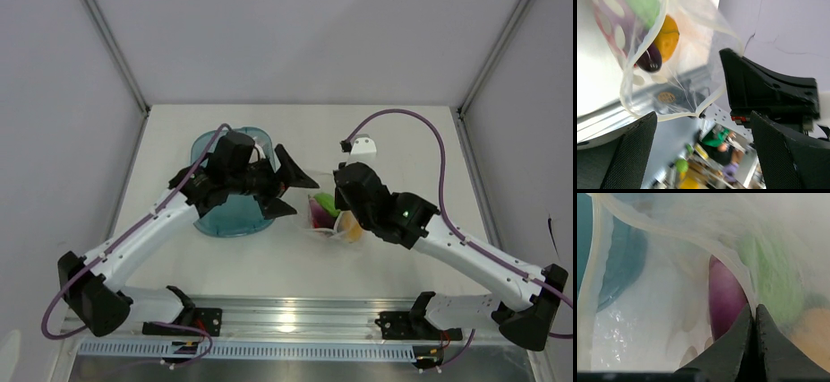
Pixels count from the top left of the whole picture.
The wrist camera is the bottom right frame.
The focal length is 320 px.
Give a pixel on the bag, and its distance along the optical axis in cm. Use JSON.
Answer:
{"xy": [665, 195], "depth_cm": 42.9}

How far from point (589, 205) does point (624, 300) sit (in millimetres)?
143

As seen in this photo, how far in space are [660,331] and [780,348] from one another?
12.92 inches

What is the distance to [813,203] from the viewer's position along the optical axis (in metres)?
0.390

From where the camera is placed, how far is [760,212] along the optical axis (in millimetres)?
405

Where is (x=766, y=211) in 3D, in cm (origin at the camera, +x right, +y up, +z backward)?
(8.0, 9.6, -40.3)

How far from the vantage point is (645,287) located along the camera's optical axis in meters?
0.425

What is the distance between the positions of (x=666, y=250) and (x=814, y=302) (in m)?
0.196

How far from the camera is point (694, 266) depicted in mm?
408

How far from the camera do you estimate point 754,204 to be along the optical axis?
16.09 inches

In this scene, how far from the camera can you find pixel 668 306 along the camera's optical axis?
41.4 cm

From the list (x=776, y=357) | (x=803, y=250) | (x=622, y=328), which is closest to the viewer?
(x=776, y=357)

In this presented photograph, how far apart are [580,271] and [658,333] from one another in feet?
0.448

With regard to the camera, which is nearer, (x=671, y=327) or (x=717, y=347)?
(x=717, y=347)

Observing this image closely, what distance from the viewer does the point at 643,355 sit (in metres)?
0.413

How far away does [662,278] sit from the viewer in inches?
16.61

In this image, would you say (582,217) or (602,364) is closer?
(602,364)

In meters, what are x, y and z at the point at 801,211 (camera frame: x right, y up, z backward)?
(0.122, 0.096, -0.393)
